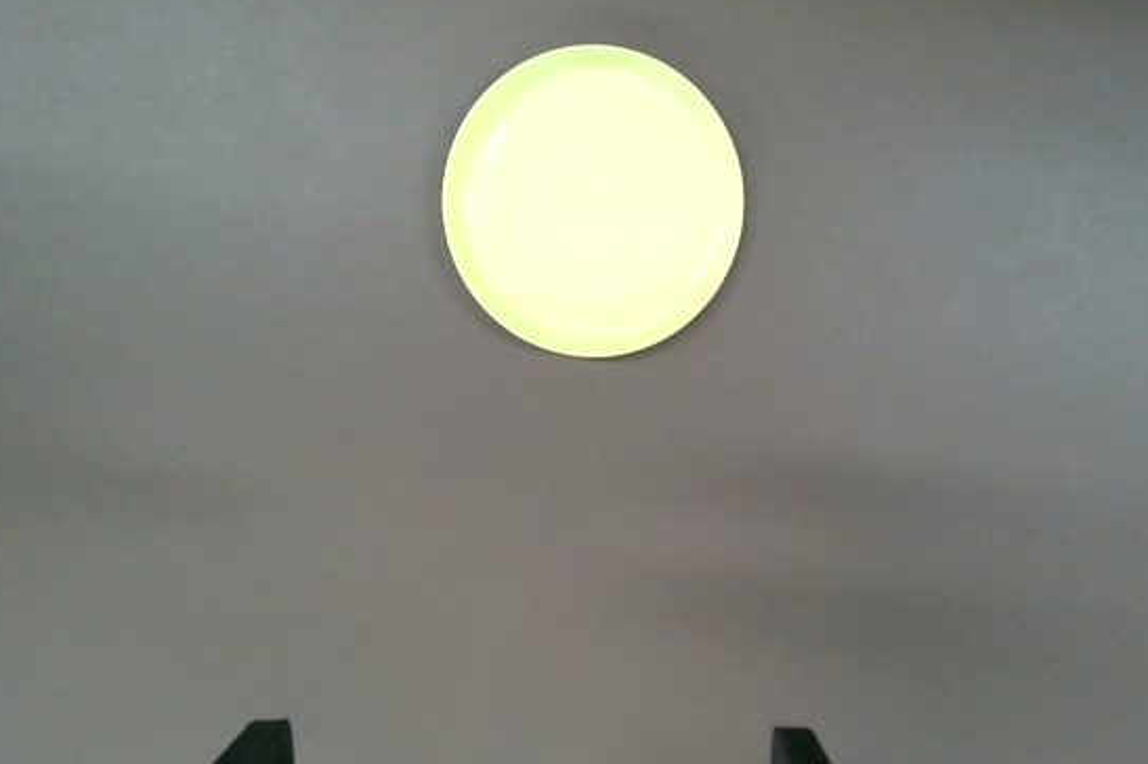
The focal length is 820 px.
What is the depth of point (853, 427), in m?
0.548
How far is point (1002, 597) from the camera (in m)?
0.573
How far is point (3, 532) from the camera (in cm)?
56.1
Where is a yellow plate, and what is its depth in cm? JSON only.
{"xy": [592, 198], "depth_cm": 50.8}
